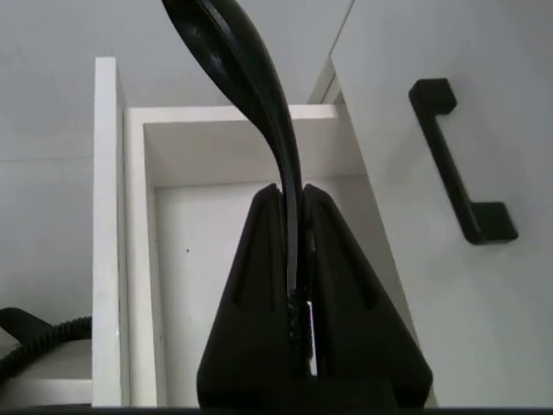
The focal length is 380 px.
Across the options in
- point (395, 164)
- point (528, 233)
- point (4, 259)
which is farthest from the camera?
point (4, 259)

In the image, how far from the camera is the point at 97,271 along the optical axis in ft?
0.832

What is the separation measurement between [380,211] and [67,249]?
0.698 m

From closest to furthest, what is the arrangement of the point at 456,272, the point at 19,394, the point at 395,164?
the point at 456,272
the point at 395,164
the point at 19,394

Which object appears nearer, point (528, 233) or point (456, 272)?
point (528, 233)

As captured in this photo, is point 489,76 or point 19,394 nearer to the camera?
point 489,76

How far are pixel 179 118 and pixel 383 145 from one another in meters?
0.191

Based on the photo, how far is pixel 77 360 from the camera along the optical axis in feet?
1.643

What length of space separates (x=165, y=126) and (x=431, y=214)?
9.89 inches

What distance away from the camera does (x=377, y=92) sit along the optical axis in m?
0.302

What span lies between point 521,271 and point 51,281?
0.801 metres

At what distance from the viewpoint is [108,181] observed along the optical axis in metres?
0.282

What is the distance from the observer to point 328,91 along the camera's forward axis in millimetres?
416

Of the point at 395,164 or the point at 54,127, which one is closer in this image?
the point at 395,164

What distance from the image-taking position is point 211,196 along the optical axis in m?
0.474

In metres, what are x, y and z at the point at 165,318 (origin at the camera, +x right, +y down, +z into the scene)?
(-0.123, 0.123, 0.410)

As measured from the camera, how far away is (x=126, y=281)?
282mm

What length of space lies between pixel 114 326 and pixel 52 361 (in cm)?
34.2

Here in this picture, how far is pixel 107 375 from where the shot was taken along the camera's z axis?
0.232 meters

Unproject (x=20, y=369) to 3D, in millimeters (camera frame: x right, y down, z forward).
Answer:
(-335, 212, 478)

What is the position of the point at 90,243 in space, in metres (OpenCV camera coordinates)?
(-0.393, 0.077, 0.779)

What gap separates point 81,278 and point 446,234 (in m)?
0.728

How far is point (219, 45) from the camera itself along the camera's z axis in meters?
0.121
